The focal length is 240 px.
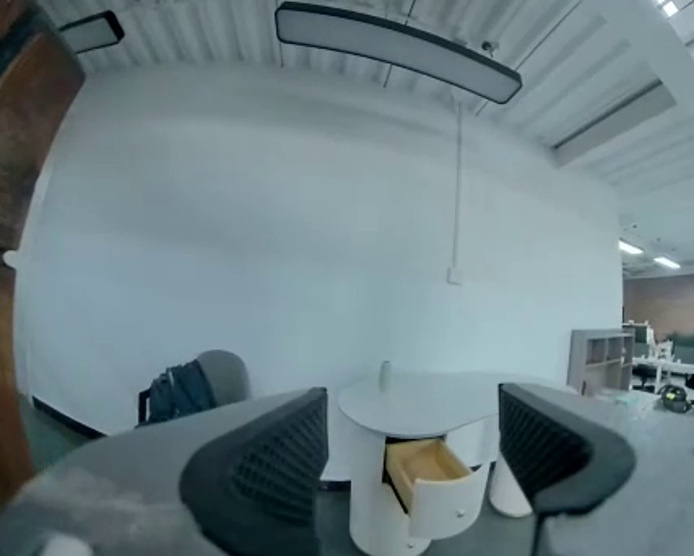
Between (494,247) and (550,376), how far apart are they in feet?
3.417

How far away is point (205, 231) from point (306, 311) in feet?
2.222

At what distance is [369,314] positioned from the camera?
4.164ft

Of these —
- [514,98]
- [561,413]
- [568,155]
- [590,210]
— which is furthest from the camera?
[590,210]

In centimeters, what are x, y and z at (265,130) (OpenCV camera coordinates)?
(-50.8, -83.8, 131.0)

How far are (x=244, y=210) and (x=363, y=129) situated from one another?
828 mm

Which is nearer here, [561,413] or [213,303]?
[561,413]

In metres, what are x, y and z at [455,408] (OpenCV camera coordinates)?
(0.385, 0.505, 0.805)

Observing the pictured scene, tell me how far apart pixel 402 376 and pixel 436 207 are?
0.975 meters

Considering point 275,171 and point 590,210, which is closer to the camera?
point 275,171

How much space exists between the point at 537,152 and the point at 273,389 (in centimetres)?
244.8

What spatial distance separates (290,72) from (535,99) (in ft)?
5.449

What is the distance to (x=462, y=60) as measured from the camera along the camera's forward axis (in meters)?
0.743

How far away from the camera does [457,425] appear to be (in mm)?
680

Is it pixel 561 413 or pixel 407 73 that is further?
pixel 407 73

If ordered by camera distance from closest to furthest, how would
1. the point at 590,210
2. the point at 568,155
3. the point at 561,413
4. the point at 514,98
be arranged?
the point at 561,413
the point at 514,98
the point at 568,155
the point at 590,210

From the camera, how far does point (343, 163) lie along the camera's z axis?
1318 mm

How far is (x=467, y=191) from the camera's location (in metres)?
1.352

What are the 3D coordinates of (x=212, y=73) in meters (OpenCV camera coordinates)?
(-0.991, -1.322, 1.317)

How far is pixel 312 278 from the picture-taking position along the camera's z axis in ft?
4.163

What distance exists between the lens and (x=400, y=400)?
906mm

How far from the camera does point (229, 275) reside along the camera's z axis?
49.17 inches

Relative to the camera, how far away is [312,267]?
50.11 inches
